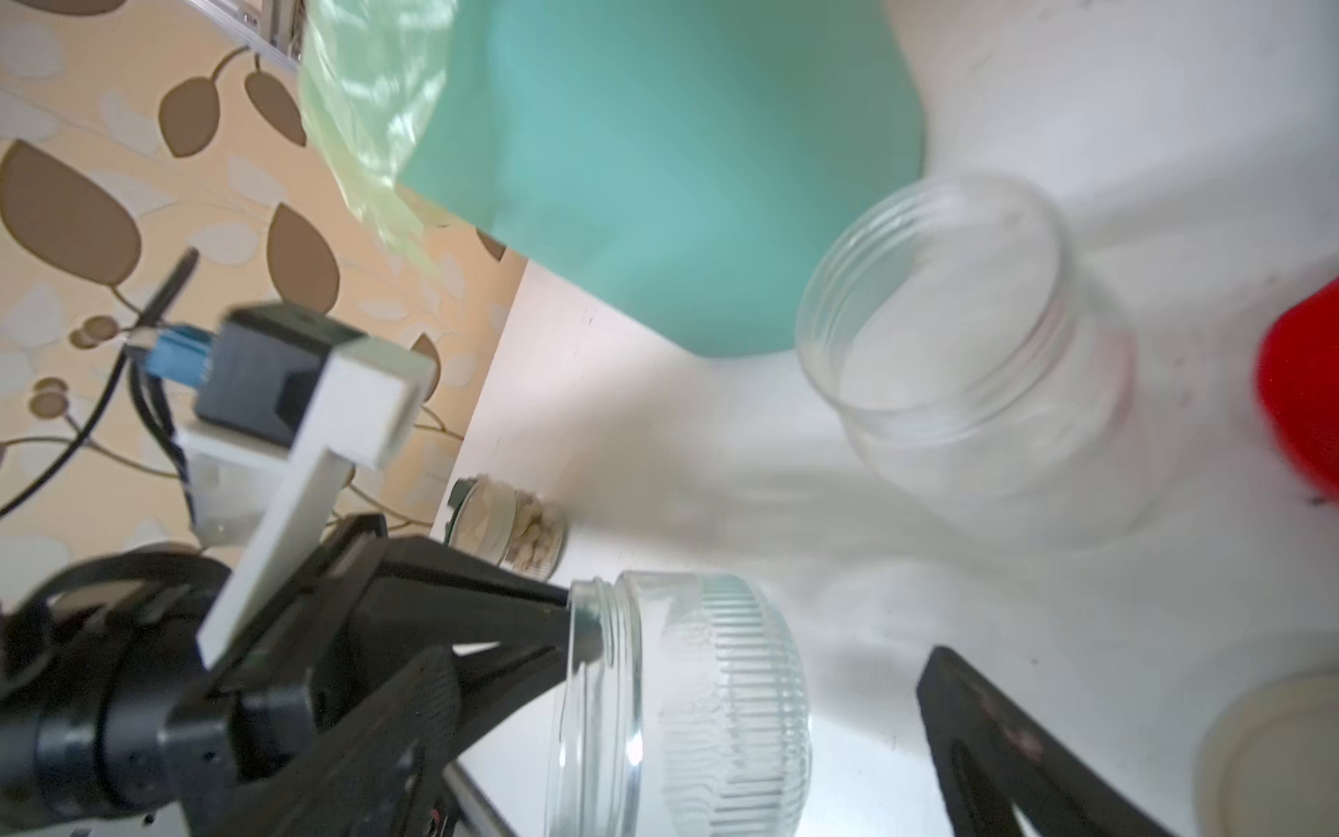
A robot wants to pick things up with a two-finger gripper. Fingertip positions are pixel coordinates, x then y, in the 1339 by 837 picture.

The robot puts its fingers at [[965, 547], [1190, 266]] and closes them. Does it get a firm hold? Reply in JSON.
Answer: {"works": false, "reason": "slips"}

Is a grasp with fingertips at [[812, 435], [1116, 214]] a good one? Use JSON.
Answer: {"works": true}

